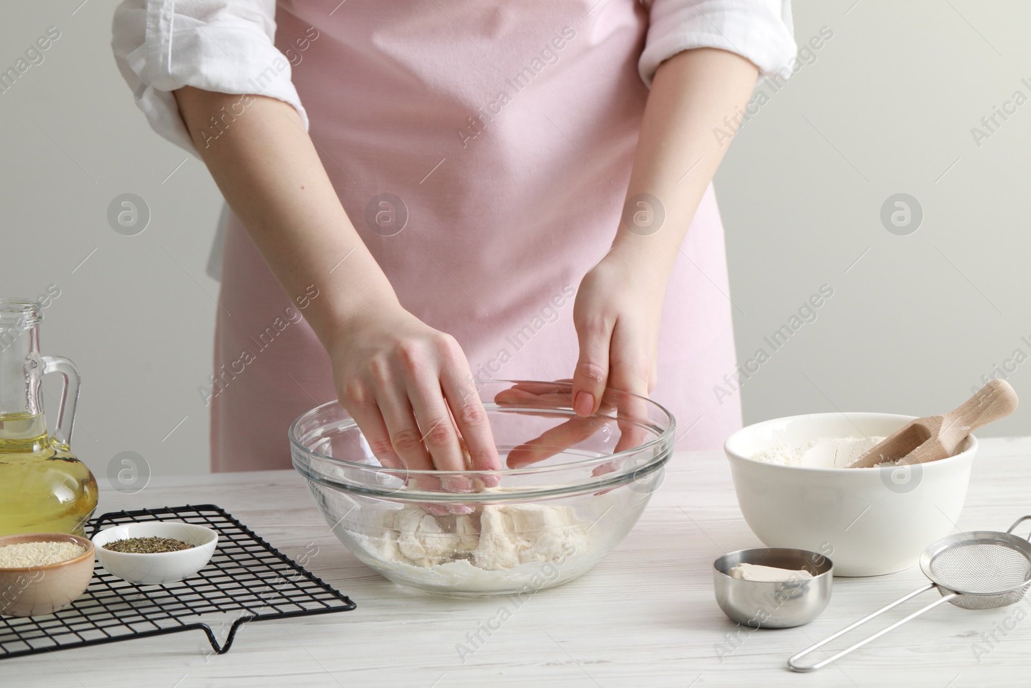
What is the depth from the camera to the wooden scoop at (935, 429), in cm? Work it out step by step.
Edge pixels: (853, 467), (1012, 388)
Real size parallel to the image plane ≈ 11.0 cm
Apparent size = √((1012 - 853)² + (467 - 388)²) = 178 px
Focal length ≈ 2500 px
Depth = focal length × real size / apparent size = 2500 × 11.0 / 178 = 154.5 cm
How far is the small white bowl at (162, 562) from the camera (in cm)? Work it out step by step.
Edge pixels: (91, 539), (218, 538)
Real size parallel to the image plane ≈ 7.6 cm
Apparent size = √((218 - 91)² + (539 - 538)²) = 127 px
Depth = focal length × real size / apparent size = 2500 × 7.6 / 127 = 149.6 cm
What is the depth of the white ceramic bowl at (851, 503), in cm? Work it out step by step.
Edge pixels: (724, 451), (977, 451)
Real size parallel to the image plane ≈ 15.3 cm
Apparent size = 977 - 724 = 253 px
Depth = focal length × real size / apparent size = 2500 × 15.3 / 253 = 151.2 cm
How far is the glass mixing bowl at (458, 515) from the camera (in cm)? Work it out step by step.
Edge pixels: (291, 450), (673, 450)
Real size parallel to the image plane ≈ 22.9 cm
Apparent size = 673 - 291 = 382 px
Depth = focal length × real size / apparent size = 2500 × 22.9 / 382 = 149.9 cm
